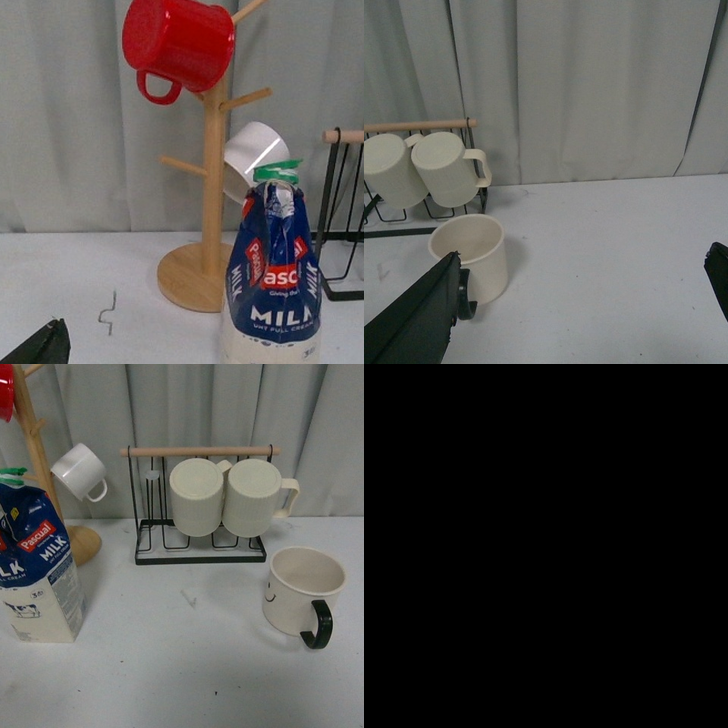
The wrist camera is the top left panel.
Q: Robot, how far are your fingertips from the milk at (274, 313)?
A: 18.5 centimeters
